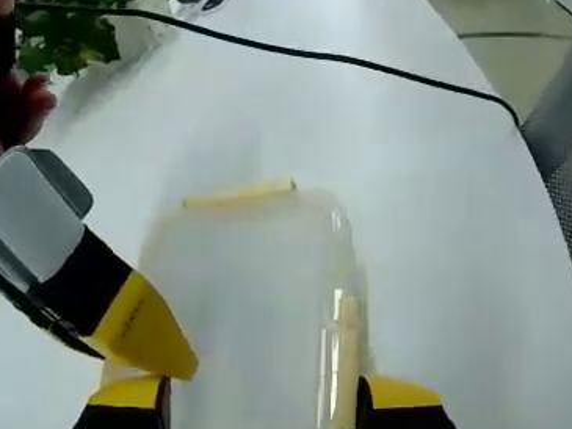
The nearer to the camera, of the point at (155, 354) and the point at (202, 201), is the point at (155, 354).
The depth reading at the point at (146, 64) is 52.0 cm.
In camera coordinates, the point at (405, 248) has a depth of 19.8 cm.
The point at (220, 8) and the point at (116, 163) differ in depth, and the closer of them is the point at (116, 163).
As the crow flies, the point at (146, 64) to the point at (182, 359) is 57.2 cm.
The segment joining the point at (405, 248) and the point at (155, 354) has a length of 16.0 cm.
